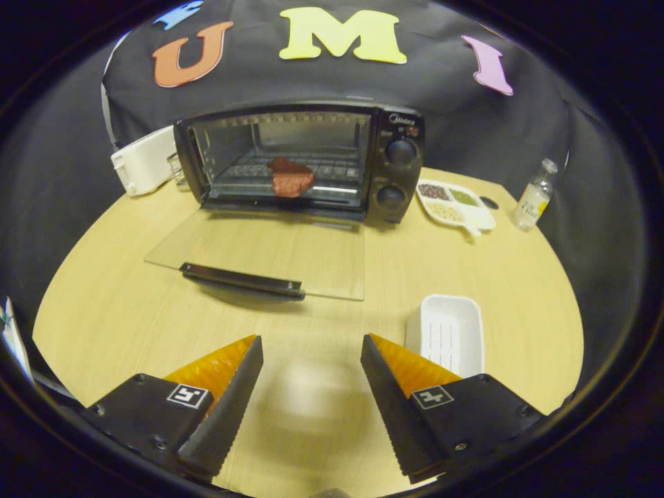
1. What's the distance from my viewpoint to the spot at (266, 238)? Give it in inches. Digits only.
12.5
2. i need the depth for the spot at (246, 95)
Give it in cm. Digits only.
47.1
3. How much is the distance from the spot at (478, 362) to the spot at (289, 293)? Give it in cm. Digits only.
20.0
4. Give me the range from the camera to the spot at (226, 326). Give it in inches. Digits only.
8.1
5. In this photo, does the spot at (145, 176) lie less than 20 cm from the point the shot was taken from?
Nope.
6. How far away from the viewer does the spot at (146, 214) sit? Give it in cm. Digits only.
37.3
